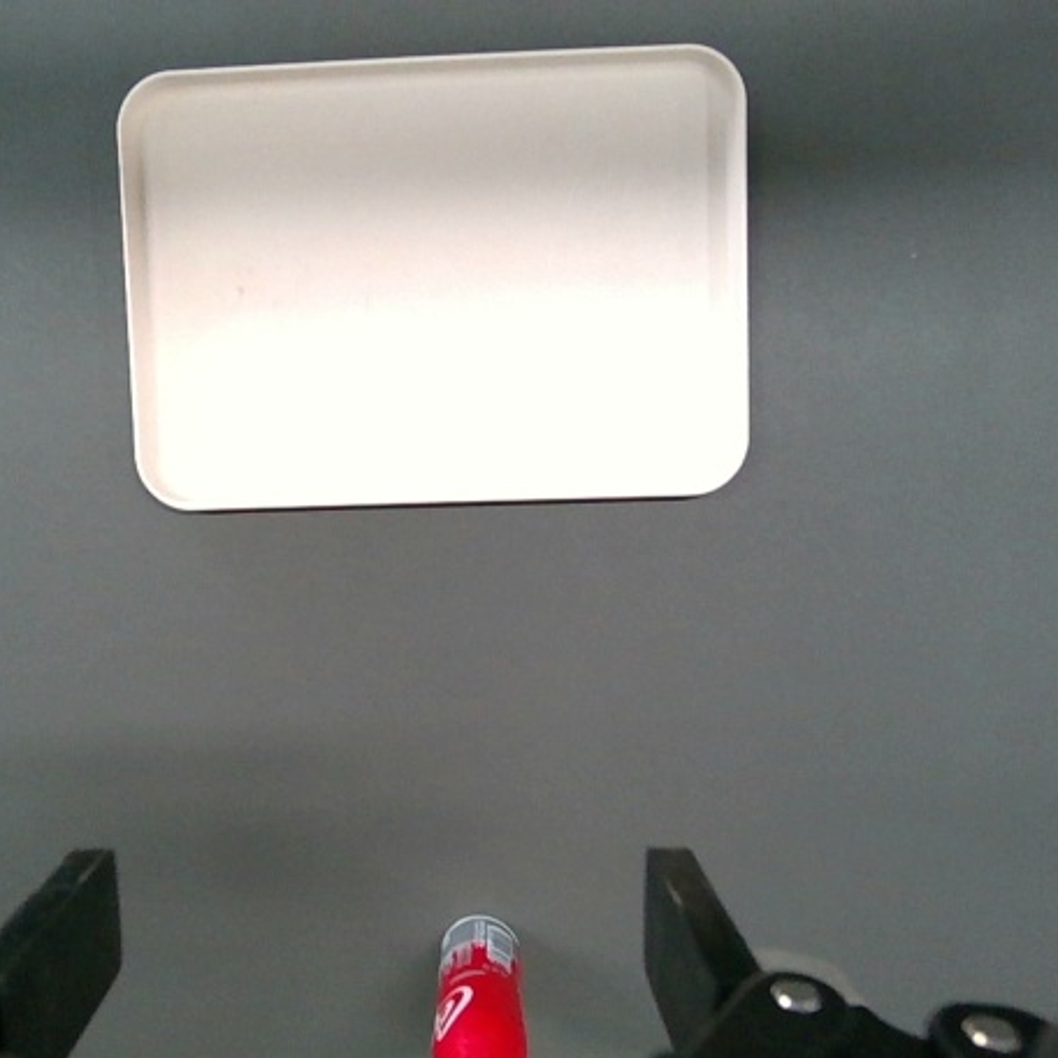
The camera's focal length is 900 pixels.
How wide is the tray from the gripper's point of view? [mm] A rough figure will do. The tray: about 267 millimetres.
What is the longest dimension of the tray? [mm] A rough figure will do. Probably 378 millimetres.
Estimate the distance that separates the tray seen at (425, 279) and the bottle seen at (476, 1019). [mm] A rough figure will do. Estimated: 425 millimetres.
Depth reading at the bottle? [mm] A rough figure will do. Depth: 477 millimetres.
